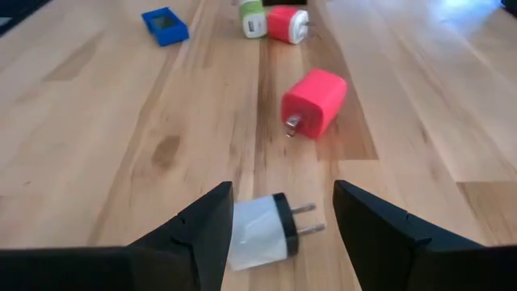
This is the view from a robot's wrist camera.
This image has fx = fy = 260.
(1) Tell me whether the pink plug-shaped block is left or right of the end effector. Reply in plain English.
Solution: right
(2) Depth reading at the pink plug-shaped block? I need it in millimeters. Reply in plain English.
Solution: Maybe 172 mm.
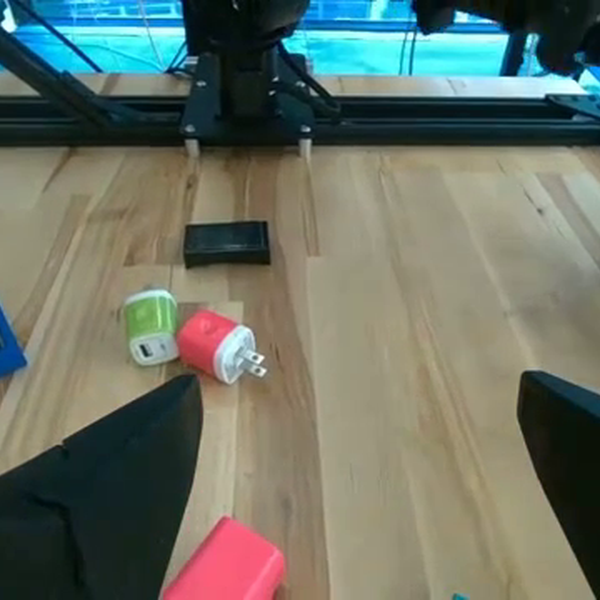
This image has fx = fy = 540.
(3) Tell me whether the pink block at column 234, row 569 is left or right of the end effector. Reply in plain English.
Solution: left
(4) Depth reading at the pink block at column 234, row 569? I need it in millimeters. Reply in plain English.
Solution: Maybe 207 mm.
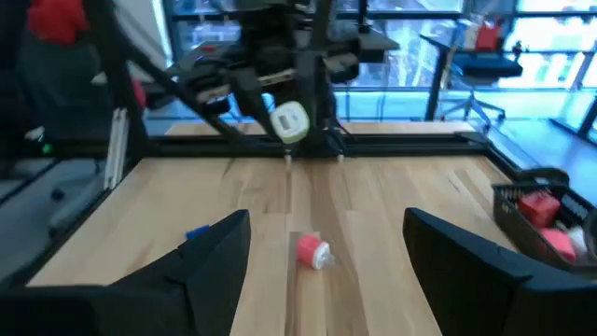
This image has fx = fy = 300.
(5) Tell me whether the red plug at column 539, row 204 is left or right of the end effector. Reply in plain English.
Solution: right
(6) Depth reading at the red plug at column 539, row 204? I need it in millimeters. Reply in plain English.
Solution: Maybe 401 mm.
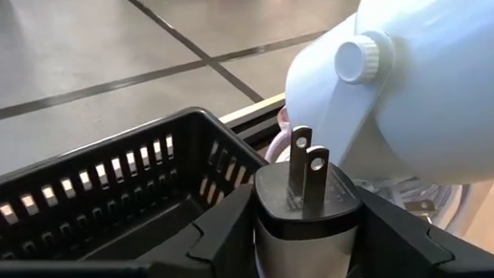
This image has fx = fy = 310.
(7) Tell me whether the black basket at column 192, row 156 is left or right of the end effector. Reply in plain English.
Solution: left
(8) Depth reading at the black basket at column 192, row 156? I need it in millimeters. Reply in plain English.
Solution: Maybe 176 mm.
